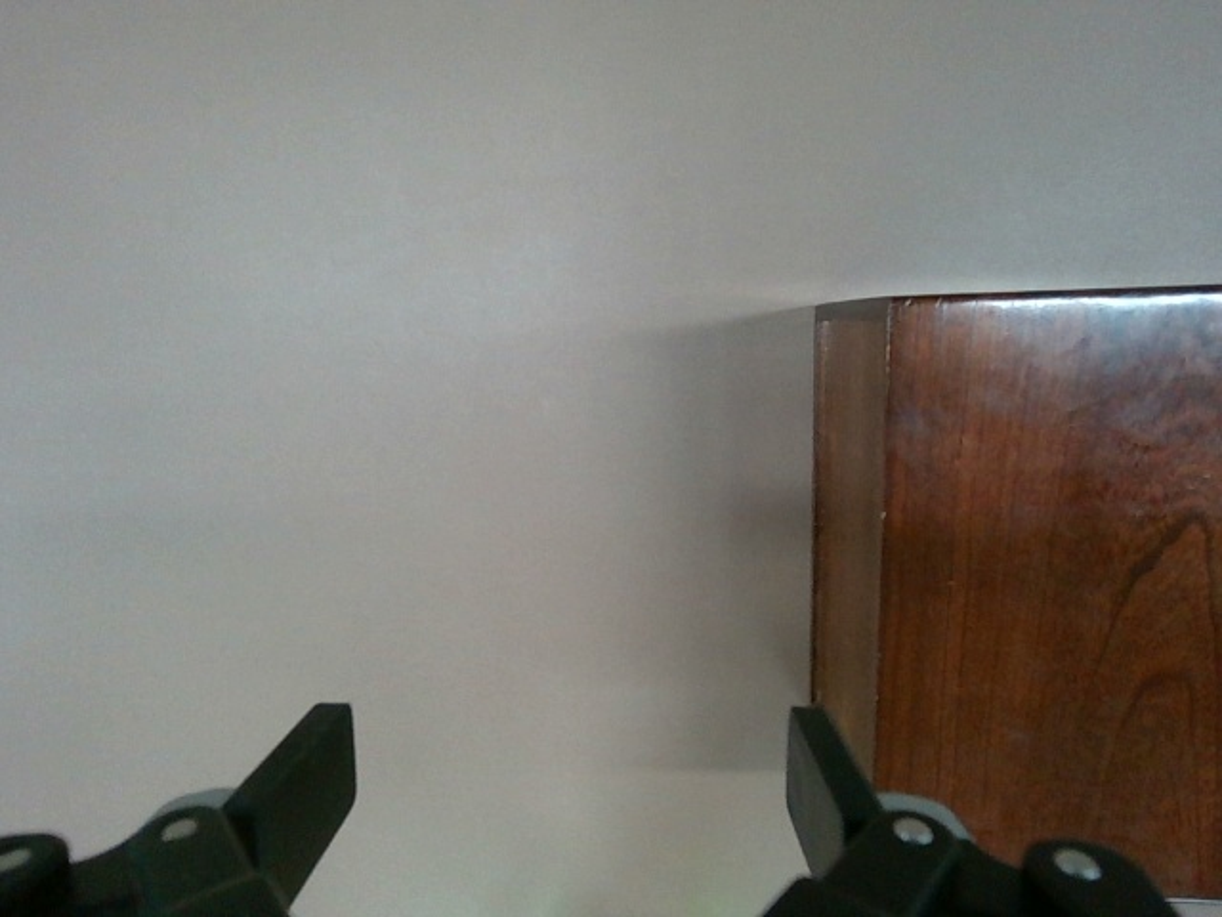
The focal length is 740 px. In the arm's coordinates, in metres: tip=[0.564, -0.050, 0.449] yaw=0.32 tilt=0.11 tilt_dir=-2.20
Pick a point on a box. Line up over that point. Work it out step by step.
Box: pixel (1051, 575)
Where the gripper would land: (654, 458)
Gap right in the image ≈ 0.220 m
Gap up in the image ≈ -0.036 m
Image right, in the arm's axes = (cos(yaw), sin(yaw)) = (cos(0.32), sin(0.32)) = (0.949, 0.315)
Image up, in the arm's axes = (-sin(yaw), cos(yaw)) = (-0.315, 0.949)
Move = gap right × image right + gap up × image up = 0.220 × (0.949, 0.315) + (-0.036) × (-0.315, 0.949) = (0.220, 0.035) m
Target = tip + move = (0.564, -0.050) + (0.220, 0.035) = (0.784, -0.015) m
Distance to move = √(0.220² + 0.035²) = 0.223 m
Lined up already (within 0.02 m)? 0.223 ≥ 0.02, so no
